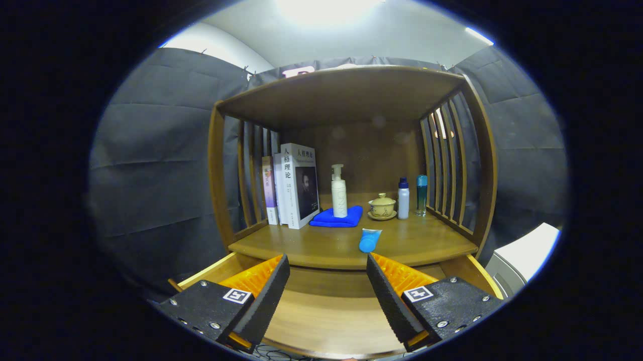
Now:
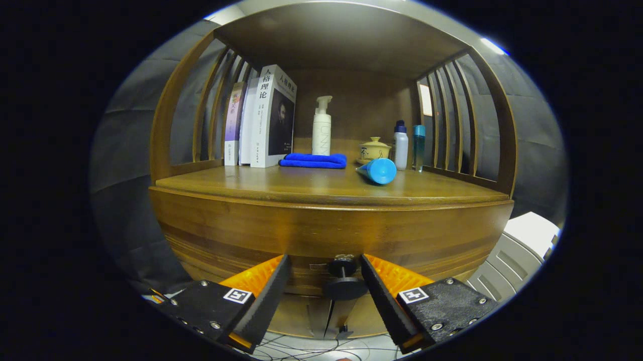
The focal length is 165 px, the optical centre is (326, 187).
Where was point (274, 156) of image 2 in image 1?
[305, 218]
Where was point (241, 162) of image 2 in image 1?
[281, 223]
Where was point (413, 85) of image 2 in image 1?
[417, 126]
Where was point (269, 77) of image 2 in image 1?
[288, 158]
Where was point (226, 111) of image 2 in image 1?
[262, 183]
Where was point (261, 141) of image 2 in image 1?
[294, 211]
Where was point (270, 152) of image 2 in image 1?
[301, 217]
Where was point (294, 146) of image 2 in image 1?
[320, 202]
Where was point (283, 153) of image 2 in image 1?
[312, 212]
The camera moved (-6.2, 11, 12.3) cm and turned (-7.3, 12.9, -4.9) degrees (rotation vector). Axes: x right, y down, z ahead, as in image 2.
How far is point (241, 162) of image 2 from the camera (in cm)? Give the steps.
Match in image 1: (281, 223)
Lens distortion: too large to triangulate
Estimated depth: about 31.5 cm
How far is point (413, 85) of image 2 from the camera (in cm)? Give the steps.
Match in image 1: (417, 126)
Lens distortion: too large to triangulate
Estimated depth: about 40.4 cm
